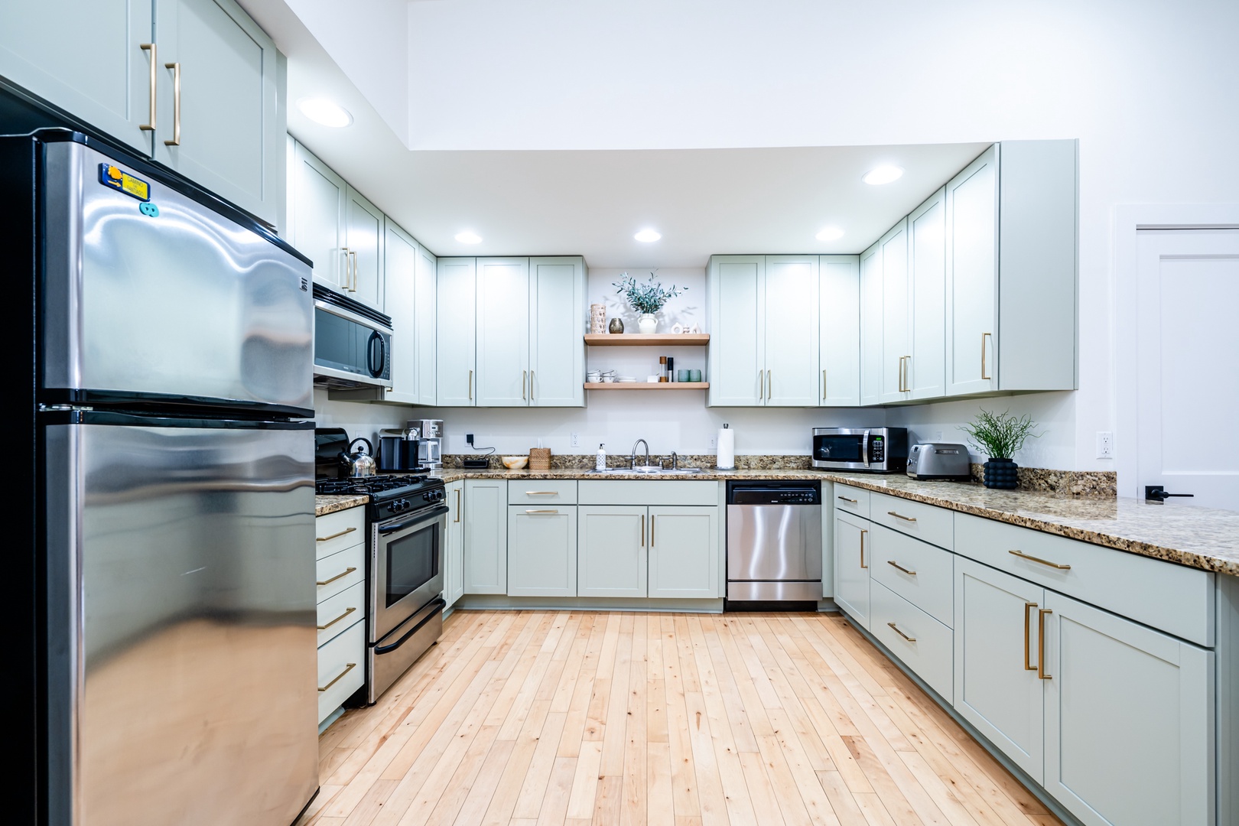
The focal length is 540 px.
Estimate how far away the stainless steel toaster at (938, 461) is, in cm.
285.0
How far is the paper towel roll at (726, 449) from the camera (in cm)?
384.8
